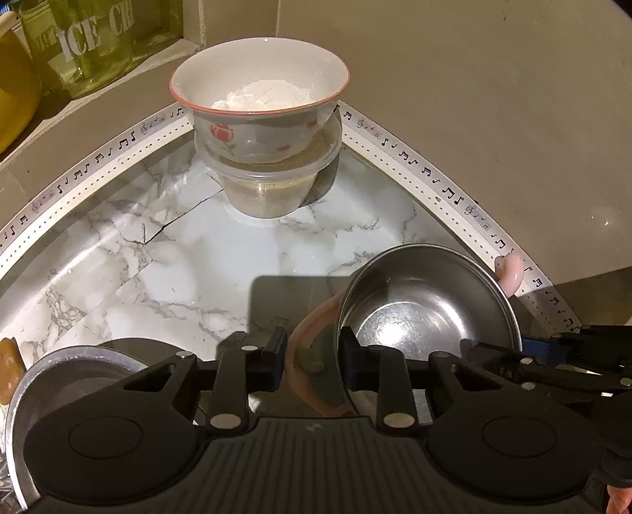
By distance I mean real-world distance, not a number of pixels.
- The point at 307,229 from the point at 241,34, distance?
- A string stretched from the point at 307,229 to the point at 241,34 would measure 18.7cm.
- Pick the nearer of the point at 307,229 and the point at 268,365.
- Out of the point at 307,229 and the point at 268,365, closest to the camera is the point at 268,365.
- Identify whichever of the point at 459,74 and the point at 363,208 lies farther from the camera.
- Of the pair the point at 459,74 and the point at 363,208, the one farther out is the point at 363,208.
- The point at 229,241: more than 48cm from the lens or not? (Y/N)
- N
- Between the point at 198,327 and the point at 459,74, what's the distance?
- The distance separating the point at 198,327 and the point at 459,74 is roughly 25.1cm.
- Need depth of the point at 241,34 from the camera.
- The point at 241,34 lies at roughly 19.4cm from the camera.
